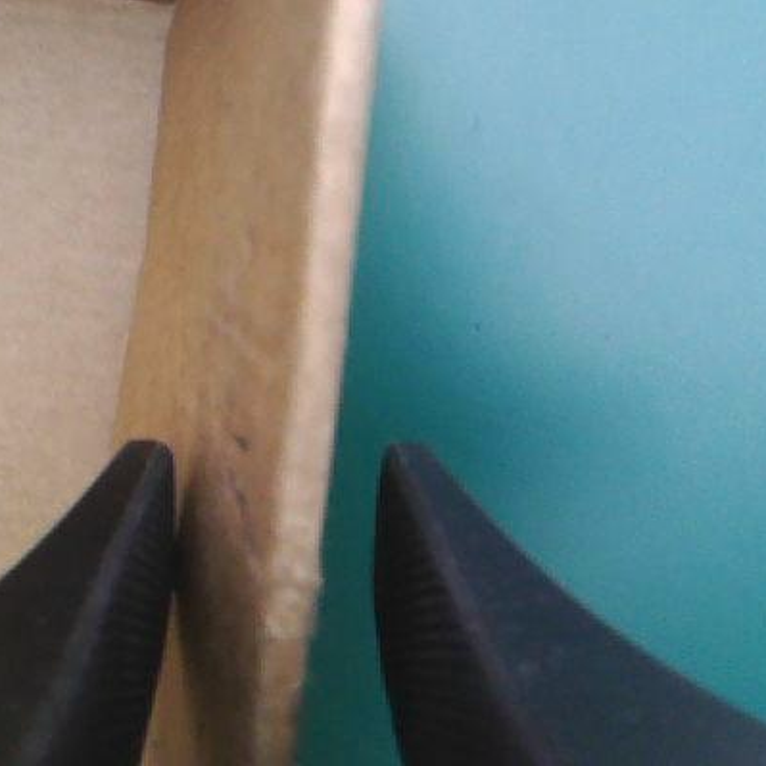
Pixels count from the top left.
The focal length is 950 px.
Q: Determine whether the box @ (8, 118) is within 7.8 inches of the end-effector fingertips.
A: Yes
